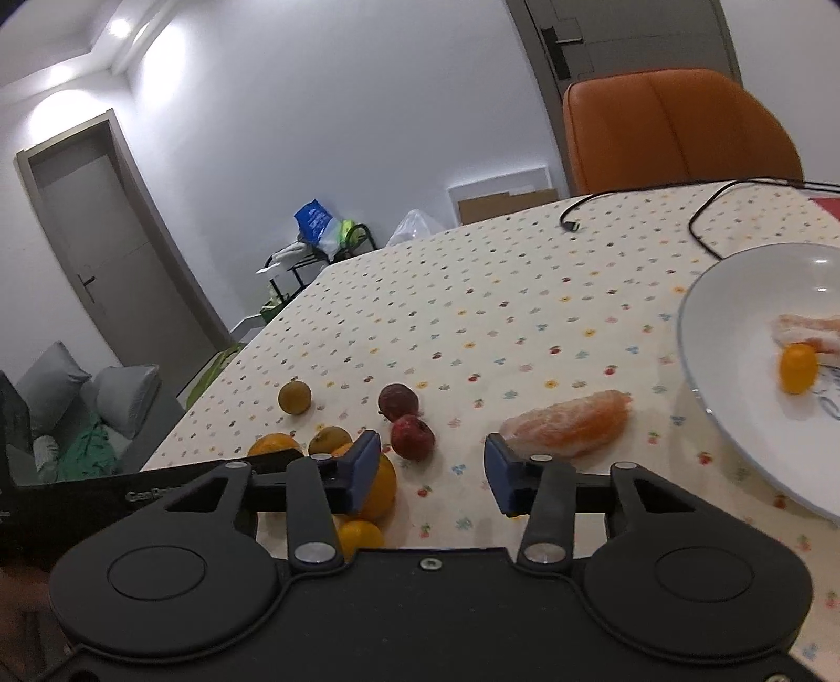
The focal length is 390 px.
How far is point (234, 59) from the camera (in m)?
1.461
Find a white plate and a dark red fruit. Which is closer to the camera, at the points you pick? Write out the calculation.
White plate: at (739, 328), depth ≈ 17.5 cm
Dark red fruit: at (398, 401), depth ≈ 23.9 cm
Compare the depths: 17.5 < 23.9
Answer: white plate
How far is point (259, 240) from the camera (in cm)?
219.2
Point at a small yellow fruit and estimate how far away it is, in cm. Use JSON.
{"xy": [357, 533], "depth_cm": 16.2}
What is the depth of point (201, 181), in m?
2.021
